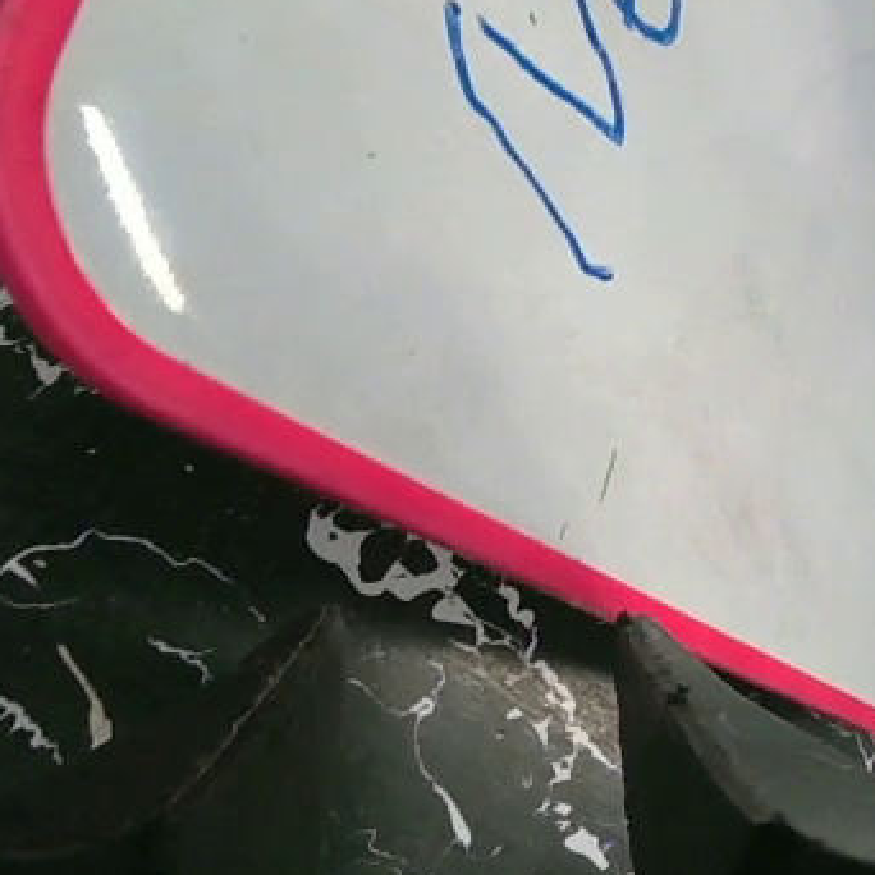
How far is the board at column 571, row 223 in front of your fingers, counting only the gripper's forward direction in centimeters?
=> 4.3 cm
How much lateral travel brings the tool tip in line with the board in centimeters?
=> Right: 1.4 cm
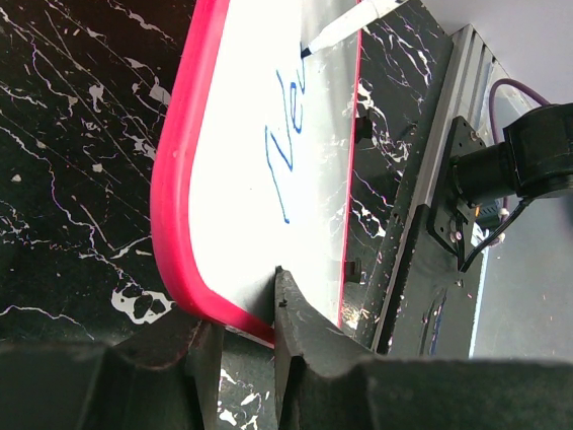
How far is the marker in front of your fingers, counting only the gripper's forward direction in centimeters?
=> 8.5 cm
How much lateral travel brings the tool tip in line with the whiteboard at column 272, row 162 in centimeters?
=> Right: 0.9 cm
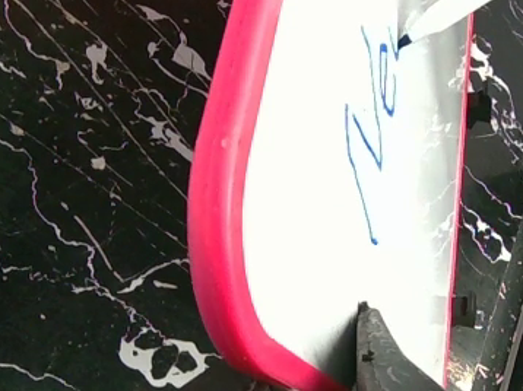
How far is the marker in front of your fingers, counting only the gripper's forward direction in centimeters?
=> 8.8 cm
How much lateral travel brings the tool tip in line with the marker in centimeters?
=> Right: 4.4 cm
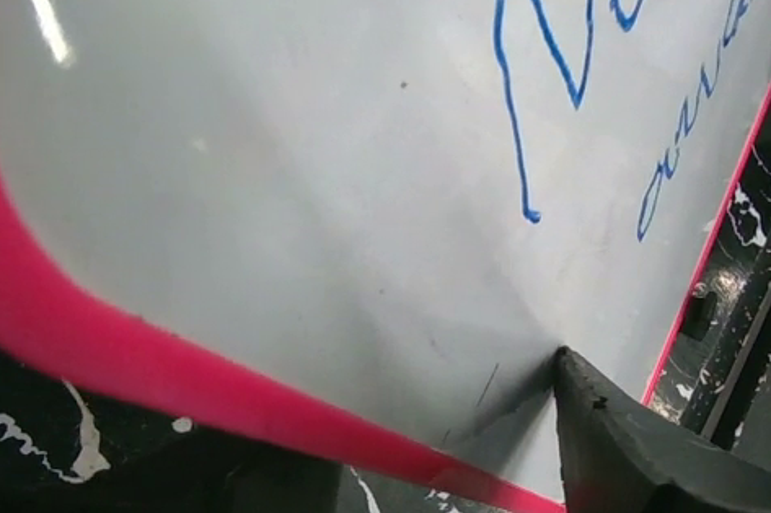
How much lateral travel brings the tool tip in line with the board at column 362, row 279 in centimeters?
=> Left: 1.1 cm
